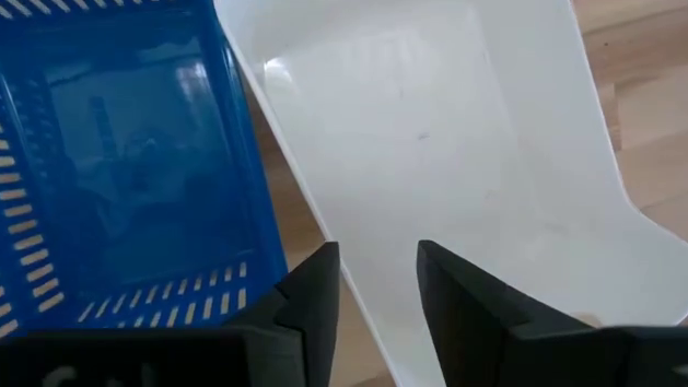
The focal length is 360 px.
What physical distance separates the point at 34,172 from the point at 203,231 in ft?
0.25

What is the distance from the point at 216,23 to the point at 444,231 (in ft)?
0.53

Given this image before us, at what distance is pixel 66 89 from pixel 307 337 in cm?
17.1

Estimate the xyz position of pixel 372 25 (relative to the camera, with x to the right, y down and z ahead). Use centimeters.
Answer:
(1.5, -8.9, 18.8)

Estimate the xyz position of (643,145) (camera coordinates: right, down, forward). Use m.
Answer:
(0.200, -0.032, 0.234)

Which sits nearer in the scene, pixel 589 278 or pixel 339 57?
pixel 339 57

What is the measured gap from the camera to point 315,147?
0.19 m

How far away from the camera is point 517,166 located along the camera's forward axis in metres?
0.21

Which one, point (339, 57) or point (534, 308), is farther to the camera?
point (339, 57)

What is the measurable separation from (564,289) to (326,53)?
0.21m

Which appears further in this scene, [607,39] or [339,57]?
[607,39]

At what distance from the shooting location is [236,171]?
0.587 feet

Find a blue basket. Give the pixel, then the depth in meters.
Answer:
(123, 160), 0.168 meters

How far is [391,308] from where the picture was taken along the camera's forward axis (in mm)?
207

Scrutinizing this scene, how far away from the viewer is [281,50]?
180 mm

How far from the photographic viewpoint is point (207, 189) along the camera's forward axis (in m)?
0.18

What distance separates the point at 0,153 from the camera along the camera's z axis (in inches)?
5.90

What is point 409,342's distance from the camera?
0.21 metres
